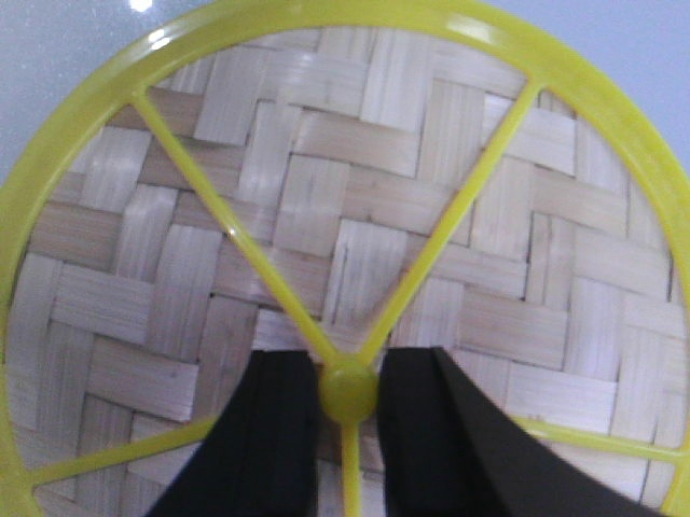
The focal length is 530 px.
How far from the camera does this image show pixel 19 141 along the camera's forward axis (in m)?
0.17

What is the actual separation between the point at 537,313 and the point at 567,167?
0.04 metres

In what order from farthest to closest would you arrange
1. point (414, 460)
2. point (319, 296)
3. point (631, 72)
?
point (631, 72) → point (319, 296) → point (414, 460)

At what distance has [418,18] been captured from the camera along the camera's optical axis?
152mm

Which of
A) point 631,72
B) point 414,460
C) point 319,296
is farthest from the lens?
point 631,72

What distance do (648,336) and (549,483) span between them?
0.09 metres

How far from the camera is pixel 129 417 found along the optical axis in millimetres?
139

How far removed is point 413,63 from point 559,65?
4.3cm

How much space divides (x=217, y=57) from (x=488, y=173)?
0.08 metres

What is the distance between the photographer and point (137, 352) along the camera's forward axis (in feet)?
0.46

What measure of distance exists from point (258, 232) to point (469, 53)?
7.8 centimetres

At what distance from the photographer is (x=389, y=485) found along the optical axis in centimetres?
9.7

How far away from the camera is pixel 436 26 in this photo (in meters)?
0.15

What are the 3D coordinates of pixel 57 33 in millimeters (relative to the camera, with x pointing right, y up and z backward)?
(-91, 68, -172)

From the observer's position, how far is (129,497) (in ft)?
0.46

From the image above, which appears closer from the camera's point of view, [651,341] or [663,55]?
[651,341]

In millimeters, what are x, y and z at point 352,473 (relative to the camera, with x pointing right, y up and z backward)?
(3, -56, -132)

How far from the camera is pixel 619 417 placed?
144 millimetres

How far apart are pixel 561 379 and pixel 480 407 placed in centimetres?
5.0

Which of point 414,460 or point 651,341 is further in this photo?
point 651,341

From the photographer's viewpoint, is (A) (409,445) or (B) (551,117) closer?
(A) (409,445)

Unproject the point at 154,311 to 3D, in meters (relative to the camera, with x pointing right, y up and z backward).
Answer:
(-0.049, -0.017, -0.139)

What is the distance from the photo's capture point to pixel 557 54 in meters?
0.15
